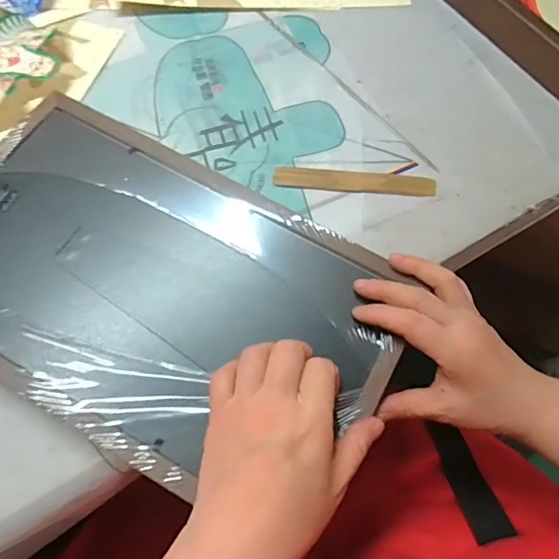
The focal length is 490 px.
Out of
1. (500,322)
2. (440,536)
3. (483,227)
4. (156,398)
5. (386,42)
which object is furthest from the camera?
(500,322)

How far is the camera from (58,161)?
0.402 metres

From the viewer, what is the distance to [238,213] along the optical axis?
37.9cm

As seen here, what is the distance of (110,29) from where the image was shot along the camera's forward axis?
51.8cm

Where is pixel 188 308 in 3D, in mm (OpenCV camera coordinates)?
(-62, 19, 360)

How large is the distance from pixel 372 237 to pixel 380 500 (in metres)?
0.225

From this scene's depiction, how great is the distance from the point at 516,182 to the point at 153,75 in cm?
36.8

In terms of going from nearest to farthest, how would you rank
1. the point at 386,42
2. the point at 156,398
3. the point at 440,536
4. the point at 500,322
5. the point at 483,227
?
the point at 156,398, the point at 440,536, the point at 483,227, the point at 386,42, the point at 500,322

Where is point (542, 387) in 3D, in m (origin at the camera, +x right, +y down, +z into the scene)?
(0.181, 0.073, 0.327)

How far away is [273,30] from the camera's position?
1.674 ft

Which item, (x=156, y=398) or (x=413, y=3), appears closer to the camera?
(x=156, y=398)

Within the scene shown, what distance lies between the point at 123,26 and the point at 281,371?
42.2 cm

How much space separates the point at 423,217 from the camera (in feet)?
1.379

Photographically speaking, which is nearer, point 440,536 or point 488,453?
point 440,536

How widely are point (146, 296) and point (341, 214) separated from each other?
0.172 meters

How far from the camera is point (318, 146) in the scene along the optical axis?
45.3 centimetres

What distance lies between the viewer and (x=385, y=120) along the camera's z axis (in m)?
0.461

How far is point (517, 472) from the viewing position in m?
0.414

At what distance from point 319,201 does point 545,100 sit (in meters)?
0.258

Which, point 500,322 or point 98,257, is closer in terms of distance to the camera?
point 98,257

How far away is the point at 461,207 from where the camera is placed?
0.423 metres

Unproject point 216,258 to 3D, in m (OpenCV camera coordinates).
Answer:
(-0.045, -0.017, 0.371)

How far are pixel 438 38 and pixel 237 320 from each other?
38.1cm
